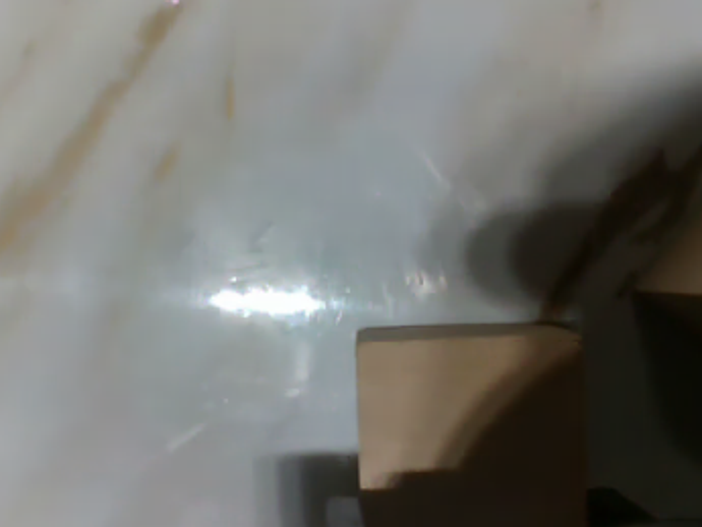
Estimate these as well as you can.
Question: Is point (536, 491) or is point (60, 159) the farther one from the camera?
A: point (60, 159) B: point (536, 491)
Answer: A

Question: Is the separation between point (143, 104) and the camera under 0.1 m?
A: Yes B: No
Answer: B

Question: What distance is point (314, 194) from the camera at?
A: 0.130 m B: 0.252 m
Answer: B

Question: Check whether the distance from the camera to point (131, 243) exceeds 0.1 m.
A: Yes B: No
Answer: A

